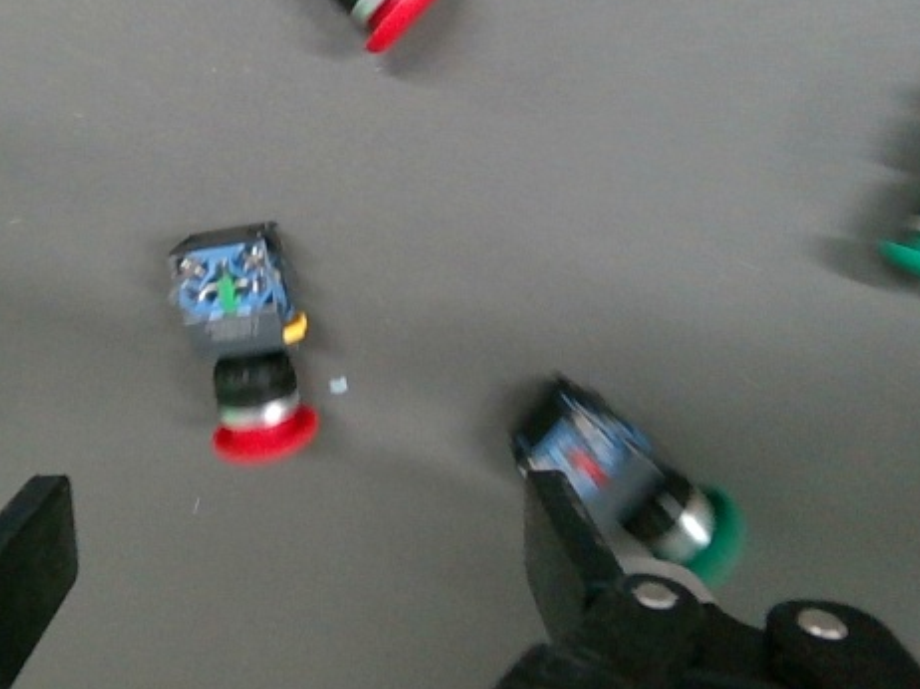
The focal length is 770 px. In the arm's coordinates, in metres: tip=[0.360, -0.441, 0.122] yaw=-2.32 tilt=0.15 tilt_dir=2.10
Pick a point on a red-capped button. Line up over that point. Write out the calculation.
Red-capped button: at (239, 341)
Spot straight below the gripper: (338, 318)
Error right in the picture: about -0.031 m
Error up in the picture: about 0.003 m
Picture right, in the arm's axes = (cos(yaw), sin(yaw)) = (cos(-2.32), sin(-2.32)) = (-0.681, -0.732)
Picture up, in the arm's axes = (-sin(yaw), cos(yaw)) = (0.732, -0.681)
Move = error right * picture right + error up * picture up = -0.031 * (-0.681, -0.732) + 0.003 * (0.732, -0.681) = (0.023, 0.021) m
New position = tip + move = (0.360, -0.441) + (0.023, 0.021) = (0.383, -0.420) m
Distance to move = sqrt(0.023^2 + 0.021^2) = 0.031 m
Lined up before moving (within 0.02 m)? 0.031 >= 0.02, so no
